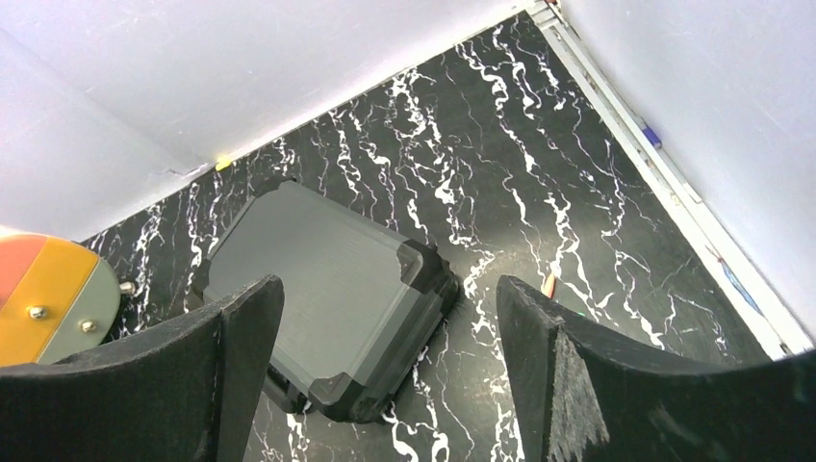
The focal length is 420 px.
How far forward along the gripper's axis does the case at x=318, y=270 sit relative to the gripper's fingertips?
21.2 centimetres
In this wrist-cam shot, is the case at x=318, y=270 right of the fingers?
no
